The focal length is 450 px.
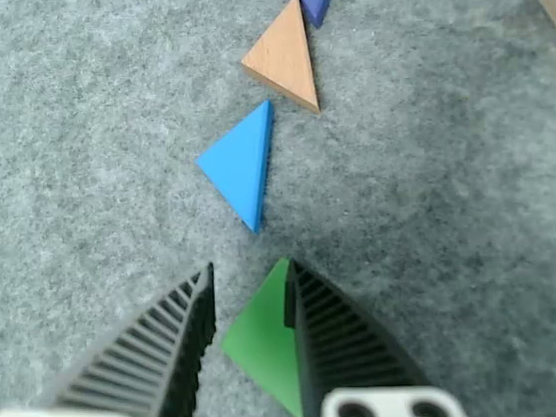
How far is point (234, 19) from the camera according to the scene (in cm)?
18.1

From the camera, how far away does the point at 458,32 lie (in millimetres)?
154

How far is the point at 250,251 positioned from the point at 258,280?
0.011 m

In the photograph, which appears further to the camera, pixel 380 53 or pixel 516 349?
pixel 380 53

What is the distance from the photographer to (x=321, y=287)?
11.4 cm

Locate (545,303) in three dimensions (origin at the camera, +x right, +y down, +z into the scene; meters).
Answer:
(0.075, 0.027, 0.131)

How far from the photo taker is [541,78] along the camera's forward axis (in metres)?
0.143

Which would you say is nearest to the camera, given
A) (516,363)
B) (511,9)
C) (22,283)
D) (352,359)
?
(352,359)

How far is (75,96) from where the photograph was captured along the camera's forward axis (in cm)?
19.7

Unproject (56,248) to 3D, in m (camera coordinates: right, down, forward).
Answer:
(-0.091, 0.017, 0.183)

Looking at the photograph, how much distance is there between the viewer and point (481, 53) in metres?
0.150

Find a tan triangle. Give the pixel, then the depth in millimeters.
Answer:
(284,56), 161 millimeters

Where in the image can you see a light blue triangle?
(241, 165)

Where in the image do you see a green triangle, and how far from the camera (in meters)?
(264, 342), 0.140 meters

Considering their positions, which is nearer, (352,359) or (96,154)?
(352,359)

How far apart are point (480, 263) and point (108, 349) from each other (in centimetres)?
10.6

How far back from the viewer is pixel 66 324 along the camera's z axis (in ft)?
0.570

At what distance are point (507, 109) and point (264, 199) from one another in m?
0.084

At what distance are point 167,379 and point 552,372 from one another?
10.6 centimetres

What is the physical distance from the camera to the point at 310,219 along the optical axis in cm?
15.5
